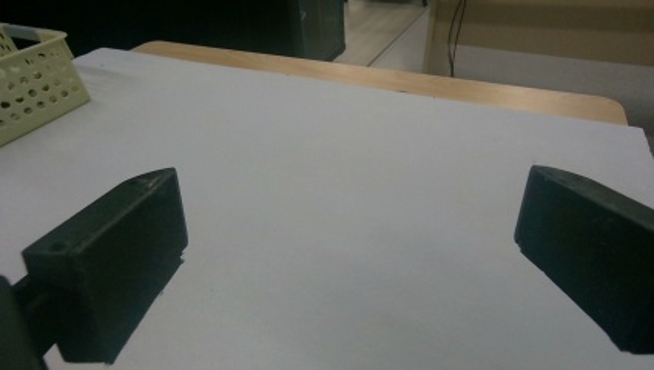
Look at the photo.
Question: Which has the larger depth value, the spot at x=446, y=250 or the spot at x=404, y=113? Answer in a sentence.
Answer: Of the spot at x=446, y=250 and the spot at x=404, y=113, the one with the larger depth is the spot at x=404, y=113.

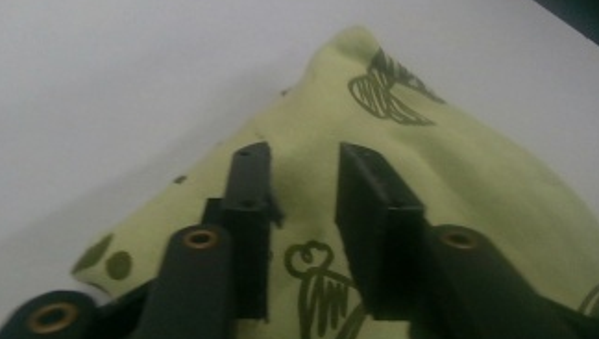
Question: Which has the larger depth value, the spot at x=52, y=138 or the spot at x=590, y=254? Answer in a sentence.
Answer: Of the spot at x=52, y=138 and the spot at x=590, y=254, the one with the larger depth is the spot at x=590, y=254.

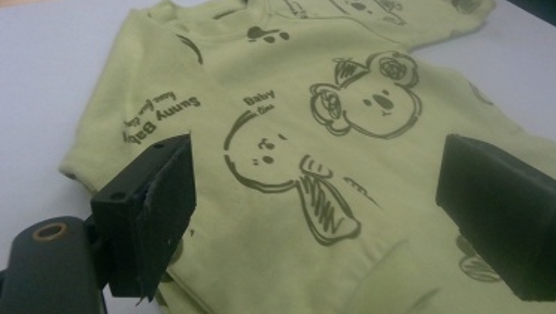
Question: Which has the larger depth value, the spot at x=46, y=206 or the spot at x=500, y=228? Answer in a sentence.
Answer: Of the spot at x=46, y=206 and the spot at x=500, y=228, the one with the larger depth is the spot at x=46, y=206.

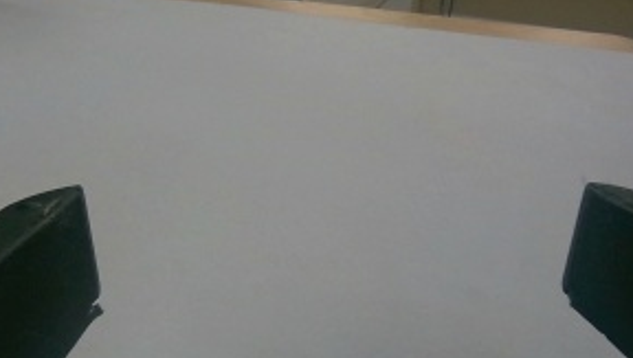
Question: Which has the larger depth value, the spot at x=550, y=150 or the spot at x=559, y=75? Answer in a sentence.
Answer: Of the spot at x=550, y=150 and the spot at x=559, y=75, the one with the larger depth is the spot at x=559, y=75.

